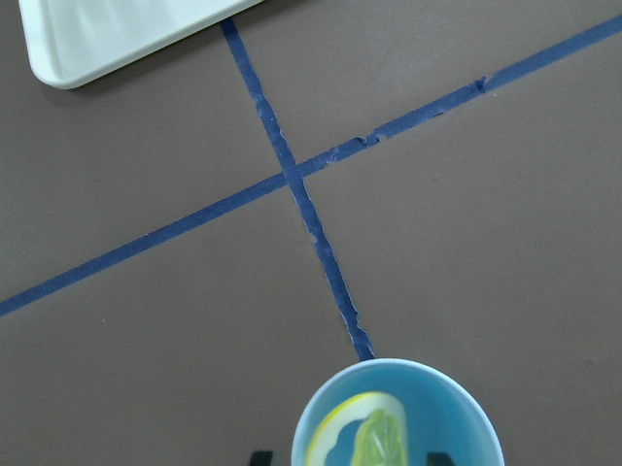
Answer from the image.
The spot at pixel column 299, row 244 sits 0.28 meters from the camera.
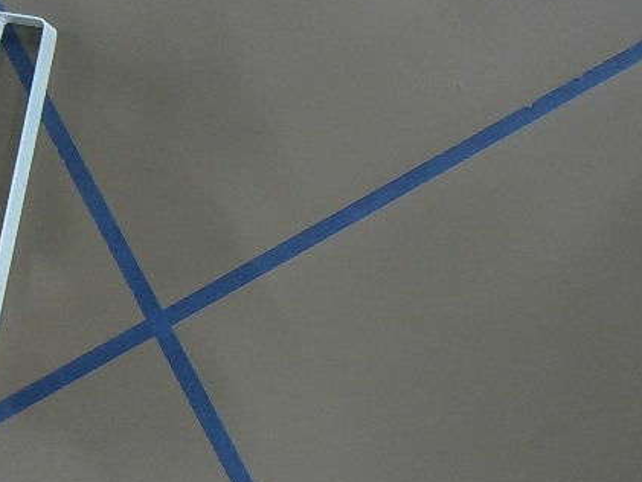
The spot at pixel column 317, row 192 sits 0.39 meters from the camera.
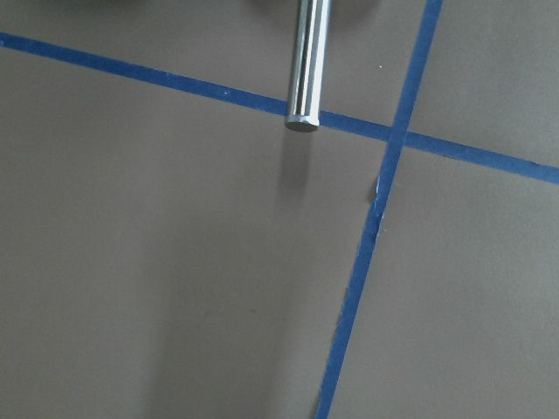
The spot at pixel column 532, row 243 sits 0.26 meters from the camera.
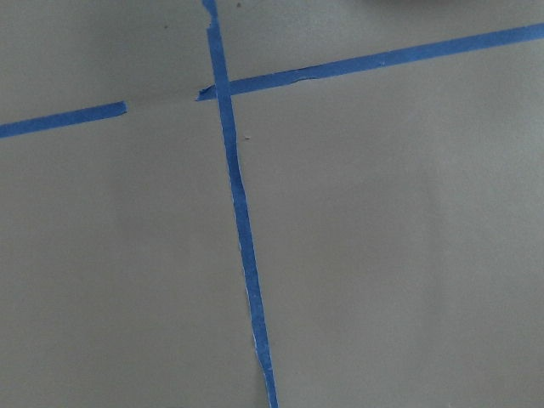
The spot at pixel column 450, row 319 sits 0.27 meters from the camera.
